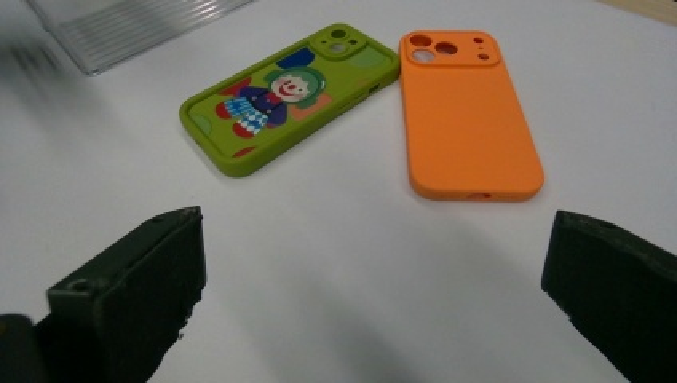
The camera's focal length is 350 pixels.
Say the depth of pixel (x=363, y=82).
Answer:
The depth is 0.24 metres.
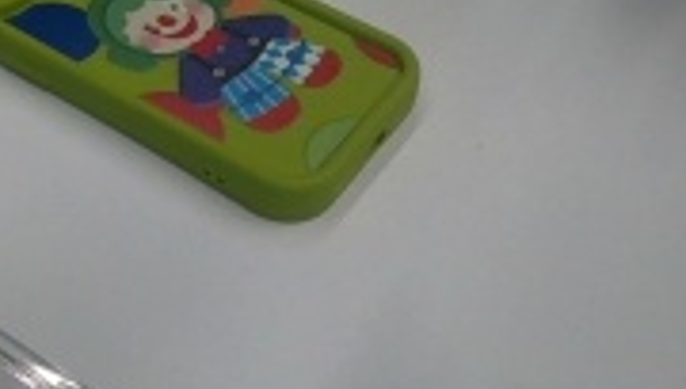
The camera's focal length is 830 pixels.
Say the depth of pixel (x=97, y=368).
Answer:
The depth is 0.18 metres.
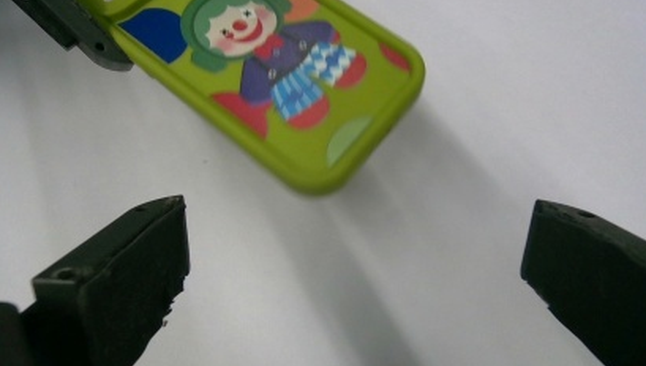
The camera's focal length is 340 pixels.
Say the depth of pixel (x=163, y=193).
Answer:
The depth is 0.20 metres.
